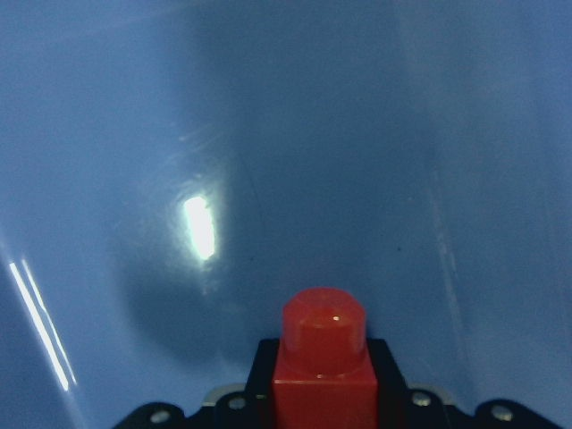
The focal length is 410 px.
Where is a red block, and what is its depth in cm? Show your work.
Pixel: (324, 382)
Edges: (278, 358), (369, 358)
Apparent span = 369 - 278 = 91 px
True span ≈ 2.9 cm
Depth = focal length * true span / apparent span = 410 * 2.9 / 91 = 13.1 cm
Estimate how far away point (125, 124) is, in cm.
13.7
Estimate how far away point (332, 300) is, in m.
0.129
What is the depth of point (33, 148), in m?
0.135
